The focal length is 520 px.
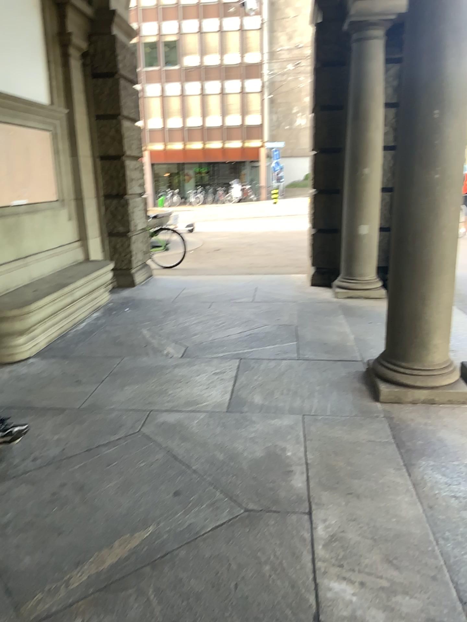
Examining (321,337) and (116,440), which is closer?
(116,440)

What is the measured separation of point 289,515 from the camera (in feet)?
7.56

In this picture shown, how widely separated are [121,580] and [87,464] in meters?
0.88

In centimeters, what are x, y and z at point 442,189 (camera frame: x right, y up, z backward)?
(128, 70, -315)

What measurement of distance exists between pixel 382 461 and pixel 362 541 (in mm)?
660

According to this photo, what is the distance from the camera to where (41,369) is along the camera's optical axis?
407 cm

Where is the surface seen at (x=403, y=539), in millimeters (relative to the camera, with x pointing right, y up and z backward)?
(705, -969, -2135)

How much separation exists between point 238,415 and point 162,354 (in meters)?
1.29

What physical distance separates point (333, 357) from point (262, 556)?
2361mm

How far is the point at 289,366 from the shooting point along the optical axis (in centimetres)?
405

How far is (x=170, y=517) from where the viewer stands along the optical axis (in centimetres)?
230

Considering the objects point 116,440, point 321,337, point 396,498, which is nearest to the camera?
point 396,498

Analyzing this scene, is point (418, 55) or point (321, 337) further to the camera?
point (321, 337)

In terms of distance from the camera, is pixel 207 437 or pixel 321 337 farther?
pixel 321 337

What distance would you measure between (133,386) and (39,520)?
1.49 m

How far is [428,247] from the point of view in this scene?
325 cm

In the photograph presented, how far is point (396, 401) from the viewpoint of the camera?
340 cm

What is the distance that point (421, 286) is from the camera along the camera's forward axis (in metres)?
3.33

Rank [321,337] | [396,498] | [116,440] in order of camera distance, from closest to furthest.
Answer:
[396,498] < [116,440] < [321,337]

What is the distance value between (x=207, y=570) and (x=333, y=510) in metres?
0.65

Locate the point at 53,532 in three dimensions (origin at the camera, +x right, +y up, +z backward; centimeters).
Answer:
(-76, -97, -221)

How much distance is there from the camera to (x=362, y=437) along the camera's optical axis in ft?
9.75

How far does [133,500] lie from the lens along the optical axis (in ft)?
7.93
